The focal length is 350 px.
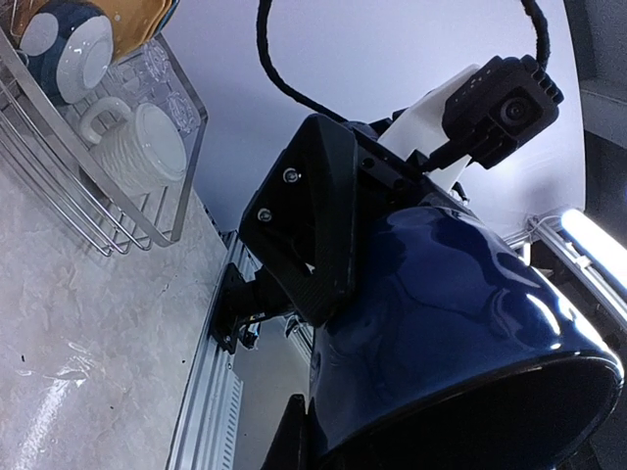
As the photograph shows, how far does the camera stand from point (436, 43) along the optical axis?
1.926 ft

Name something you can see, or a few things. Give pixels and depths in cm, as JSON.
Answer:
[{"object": "cream mug", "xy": [148, 147], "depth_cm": 32.3}]

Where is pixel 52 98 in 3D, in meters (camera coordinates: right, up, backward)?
(-0.242, 0.127, -0.238)

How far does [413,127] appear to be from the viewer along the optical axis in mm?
175

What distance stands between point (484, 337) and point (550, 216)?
90.7 centimetres

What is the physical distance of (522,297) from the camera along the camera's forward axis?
6.7 cm

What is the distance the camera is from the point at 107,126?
0.320m

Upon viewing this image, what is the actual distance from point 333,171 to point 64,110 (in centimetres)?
39.7

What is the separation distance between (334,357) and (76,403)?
297 mm

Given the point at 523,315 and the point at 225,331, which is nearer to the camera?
the point at 523,315

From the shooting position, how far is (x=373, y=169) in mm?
163

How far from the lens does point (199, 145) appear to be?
1.504 ft

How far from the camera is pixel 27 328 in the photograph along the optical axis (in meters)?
0.218

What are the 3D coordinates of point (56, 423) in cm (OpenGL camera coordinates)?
(-22.0, -16.0, -20.6)

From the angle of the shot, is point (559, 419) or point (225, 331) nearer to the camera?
point (559, 419)

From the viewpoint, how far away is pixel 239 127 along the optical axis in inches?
26.32

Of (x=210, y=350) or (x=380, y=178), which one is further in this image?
(x=210, y=350)
